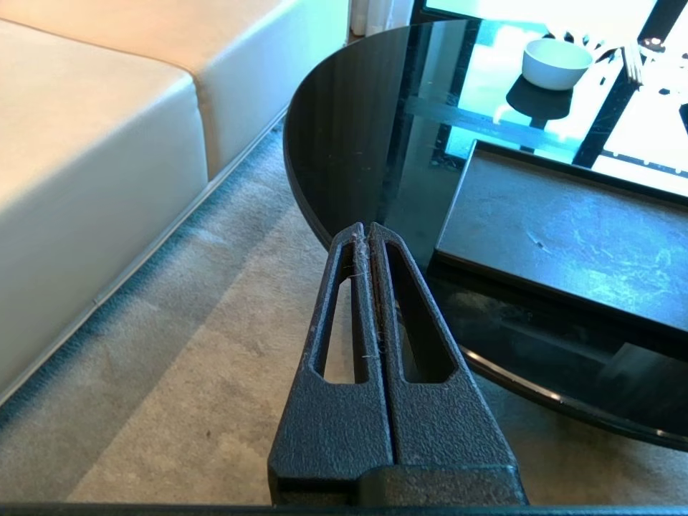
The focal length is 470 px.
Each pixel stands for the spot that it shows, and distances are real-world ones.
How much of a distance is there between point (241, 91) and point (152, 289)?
484 mm

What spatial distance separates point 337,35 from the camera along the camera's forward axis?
1.554 meters

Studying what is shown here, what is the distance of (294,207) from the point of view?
48.05 inches

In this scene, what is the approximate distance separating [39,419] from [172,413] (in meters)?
0.229

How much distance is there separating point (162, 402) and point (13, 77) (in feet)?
2.026

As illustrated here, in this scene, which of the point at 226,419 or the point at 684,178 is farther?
the point at 226,419

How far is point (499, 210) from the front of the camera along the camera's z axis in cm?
58.5

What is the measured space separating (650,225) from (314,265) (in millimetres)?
672

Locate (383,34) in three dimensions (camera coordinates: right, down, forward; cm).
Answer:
(7.8, -44.8, 94.5)

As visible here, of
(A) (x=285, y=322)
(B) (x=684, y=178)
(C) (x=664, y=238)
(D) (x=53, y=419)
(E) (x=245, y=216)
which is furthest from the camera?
(E) (x=245, y=216)

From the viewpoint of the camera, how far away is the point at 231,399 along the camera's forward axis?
85.1 centimetres

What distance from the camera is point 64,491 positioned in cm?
71.1

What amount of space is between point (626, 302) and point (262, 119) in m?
0.947

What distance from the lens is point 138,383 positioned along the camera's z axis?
0.855 meters

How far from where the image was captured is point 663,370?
44.5cm

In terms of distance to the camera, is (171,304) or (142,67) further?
(171,304)

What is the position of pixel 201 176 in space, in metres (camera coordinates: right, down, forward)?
(-0.318, -0.179, 1.026)

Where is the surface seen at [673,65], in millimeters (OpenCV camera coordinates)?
(645, -378, 941)

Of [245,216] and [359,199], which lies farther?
[245,216]

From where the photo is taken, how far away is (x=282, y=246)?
112.4cm

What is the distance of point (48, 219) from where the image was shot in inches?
25.05

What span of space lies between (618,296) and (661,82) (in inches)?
24.20

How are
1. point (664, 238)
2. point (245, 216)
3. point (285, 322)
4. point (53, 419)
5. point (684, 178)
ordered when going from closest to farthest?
point (664, 238) → point (684, 178) → point (53, 419) → point (285, 322) → point (245, 216)
